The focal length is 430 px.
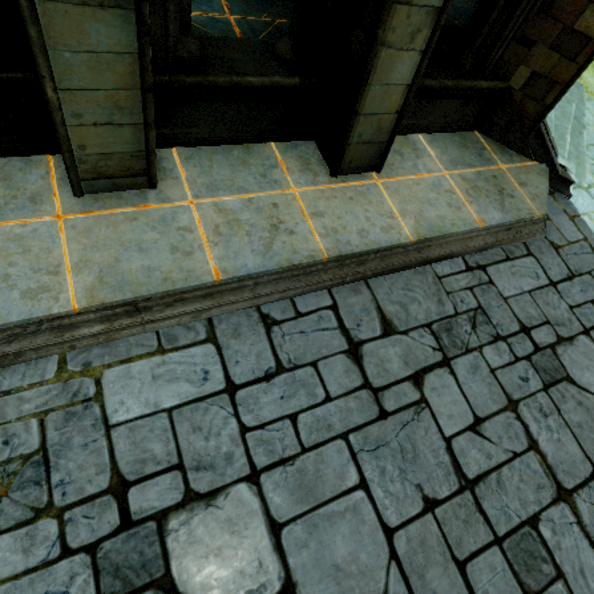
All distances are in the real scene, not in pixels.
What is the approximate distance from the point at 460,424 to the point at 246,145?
3773 millimetres

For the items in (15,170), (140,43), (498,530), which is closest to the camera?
(140,43)

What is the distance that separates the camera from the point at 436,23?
3.71m

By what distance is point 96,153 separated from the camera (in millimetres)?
3715

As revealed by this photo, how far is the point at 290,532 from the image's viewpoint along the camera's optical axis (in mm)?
3386

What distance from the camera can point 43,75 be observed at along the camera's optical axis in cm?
298

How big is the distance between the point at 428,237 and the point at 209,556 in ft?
12.0

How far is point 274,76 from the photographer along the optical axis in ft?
13.8

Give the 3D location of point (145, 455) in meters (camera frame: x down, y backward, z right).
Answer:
(1.17, -3.44, -1.11)

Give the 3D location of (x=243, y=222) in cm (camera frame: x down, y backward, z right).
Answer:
(-77, -432, -52)

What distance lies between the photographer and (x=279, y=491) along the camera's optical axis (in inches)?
138

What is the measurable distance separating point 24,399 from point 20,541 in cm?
93

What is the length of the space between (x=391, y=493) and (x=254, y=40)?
4644 millimetres

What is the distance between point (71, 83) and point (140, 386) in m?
2.34

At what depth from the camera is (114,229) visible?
397cm

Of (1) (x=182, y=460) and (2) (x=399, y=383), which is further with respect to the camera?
(2) (x=399, y=383)

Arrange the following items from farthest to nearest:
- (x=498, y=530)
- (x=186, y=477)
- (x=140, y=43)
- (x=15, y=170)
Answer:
(x=15, y=170) > (x=498, y=530) > (x=186, y=477) > (x=140, y=43)

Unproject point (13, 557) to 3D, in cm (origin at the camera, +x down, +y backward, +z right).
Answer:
(162, -303, -176)

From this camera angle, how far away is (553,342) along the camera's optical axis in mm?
4857

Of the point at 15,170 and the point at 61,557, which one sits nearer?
the point at 61,557

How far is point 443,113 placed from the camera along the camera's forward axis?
5716 millimetres

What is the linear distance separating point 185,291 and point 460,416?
288 centimetres

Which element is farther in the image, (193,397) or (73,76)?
(193,397)
